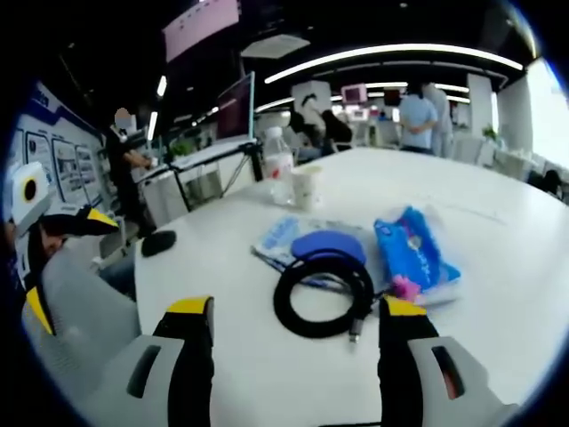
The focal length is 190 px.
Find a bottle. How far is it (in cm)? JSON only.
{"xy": [277, 153], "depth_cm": 39.4}
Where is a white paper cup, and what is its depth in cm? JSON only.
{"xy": [307, 177], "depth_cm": 36.1}
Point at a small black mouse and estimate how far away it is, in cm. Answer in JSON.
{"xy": [158, 242], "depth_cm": 32.8}
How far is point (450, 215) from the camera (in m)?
0.29
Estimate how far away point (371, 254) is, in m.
0.24
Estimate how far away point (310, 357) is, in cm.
13.9
